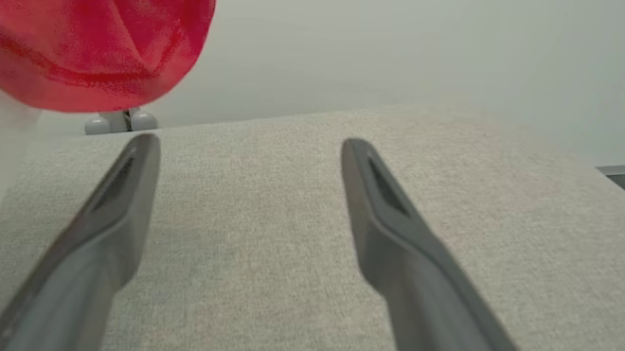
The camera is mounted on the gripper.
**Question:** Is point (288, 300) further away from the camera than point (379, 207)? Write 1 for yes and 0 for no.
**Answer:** 1

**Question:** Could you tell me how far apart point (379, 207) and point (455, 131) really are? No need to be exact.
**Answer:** about 333 millimeters

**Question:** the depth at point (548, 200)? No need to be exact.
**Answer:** about 325 millimeters

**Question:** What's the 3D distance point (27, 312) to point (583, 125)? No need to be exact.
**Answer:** about 882 millimeters

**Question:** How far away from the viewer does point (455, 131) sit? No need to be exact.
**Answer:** about 400 millimeters

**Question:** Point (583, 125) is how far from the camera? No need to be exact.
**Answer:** about 796 millimeters

